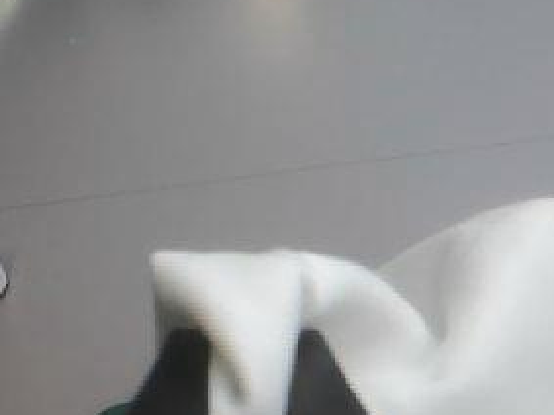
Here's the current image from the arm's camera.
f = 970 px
What's the camera's distance to the spot at pixel (445, 169)? Round it. Write numbers in words. two hundred fifty centimetres
Is the distance from the camera to the spot at pixel (212, 372) smaller than the distance from the camera to the spot at pixel (302, 85)? Write 1 for yes and 0 for no. 1
If I'm looking through this camera, how far away is the spot at pixel (447, 116)? Round it. Write numbers in words. two hundred seventy centimetres
How far is the spot at pixel (212, 372) to the spot at pixel (445, 169)? Round it. Write numbers in words. two hundred forty-four centimetres
I want to know how far the spot at pixel (235, 228) is from the camera. Round it. Write numbers in words. two hundred fifty-five centimetres
